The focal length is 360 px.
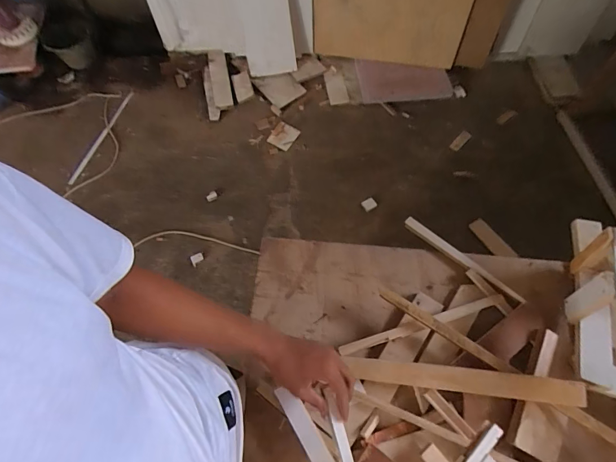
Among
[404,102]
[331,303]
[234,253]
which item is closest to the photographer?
[331,303]

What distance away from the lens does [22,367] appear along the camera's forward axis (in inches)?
7.96

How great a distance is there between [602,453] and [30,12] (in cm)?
283.1

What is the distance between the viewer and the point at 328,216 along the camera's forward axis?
168.4 centimetres

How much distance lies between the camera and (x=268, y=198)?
5.627 feet

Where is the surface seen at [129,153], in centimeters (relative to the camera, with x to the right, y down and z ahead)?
(-92.9, -40.4, 186.0)

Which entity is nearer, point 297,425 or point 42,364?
point 42,364

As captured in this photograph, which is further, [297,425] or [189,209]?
[189,209]

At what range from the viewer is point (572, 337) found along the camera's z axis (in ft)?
2.04

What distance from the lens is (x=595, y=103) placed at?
163.9cm

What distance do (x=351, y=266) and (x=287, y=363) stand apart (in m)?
0.30

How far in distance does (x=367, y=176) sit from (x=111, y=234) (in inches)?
58.35

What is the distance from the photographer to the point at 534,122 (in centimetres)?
171.7

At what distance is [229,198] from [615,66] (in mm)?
1779

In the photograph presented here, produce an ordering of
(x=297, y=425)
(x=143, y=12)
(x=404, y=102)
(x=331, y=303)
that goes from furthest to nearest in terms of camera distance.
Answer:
1. (x=143, y=12)
2. (x=404, y=102)
3. (x=331, y=303)
4. (x=297, y=425)

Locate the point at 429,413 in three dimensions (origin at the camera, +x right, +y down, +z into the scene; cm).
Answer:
(20.6, 31.2, 60.8)

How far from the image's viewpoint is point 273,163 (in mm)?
1818

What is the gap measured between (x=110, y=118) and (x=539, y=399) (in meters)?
2.14

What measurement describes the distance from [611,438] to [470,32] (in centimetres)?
183.9

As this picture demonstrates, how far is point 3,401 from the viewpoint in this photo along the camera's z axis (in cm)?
19.0

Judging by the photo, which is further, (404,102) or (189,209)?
(404,102)

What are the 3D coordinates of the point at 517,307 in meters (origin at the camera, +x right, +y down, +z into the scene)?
(0.386, 0.141, 0.658)

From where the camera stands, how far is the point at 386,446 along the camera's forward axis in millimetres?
588
